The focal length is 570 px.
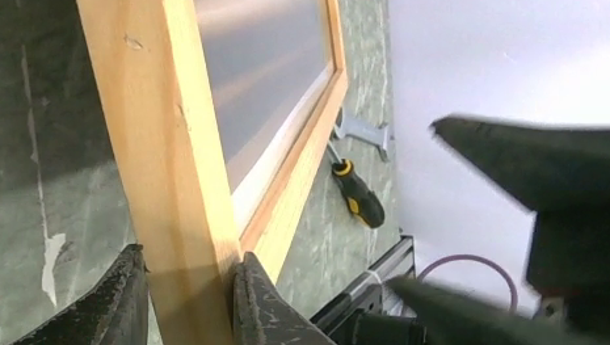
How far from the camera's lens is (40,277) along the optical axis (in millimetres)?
127

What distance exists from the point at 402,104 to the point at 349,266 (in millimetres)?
311

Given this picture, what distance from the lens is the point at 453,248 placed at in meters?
0.829

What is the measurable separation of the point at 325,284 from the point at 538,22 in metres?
0.447

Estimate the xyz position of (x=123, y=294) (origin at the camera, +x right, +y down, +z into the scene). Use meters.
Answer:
(-0.036, 0.024, 0.109)

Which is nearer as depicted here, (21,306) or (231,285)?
(21,306)

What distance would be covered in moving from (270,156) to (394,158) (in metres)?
0.562

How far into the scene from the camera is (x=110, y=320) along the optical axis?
0.094m

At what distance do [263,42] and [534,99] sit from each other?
614mm

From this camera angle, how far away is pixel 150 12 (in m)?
0.115

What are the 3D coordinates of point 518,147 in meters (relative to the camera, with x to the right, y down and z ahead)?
(0.086, -0.010, 0.246)

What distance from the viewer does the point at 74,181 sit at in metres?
0.252

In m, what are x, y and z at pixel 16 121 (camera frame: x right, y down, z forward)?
(-0.120, -0.022, 0.223)

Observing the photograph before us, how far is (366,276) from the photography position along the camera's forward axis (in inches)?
5.02

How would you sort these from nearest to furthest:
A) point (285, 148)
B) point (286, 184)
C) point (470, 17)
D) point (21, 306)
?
point (21, 306), point (286, 184), point (285, 148), point (470, 17)

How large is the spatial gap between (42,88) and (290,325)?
0.190 m

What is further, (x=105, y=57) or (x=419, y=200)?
(x=419, y=200)

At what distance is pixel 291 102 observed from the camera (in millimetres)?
270

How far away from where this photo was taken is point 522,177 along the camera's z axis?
262 millimetres

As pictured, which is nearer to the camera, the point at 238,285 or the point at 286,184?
the point at 238,285

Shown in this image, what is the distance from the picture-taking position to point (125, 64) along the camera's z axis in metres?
0.118

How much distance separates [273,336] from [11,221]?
17.3 cm

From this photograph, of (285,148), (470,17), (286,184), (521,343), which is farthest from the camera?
(470,17)
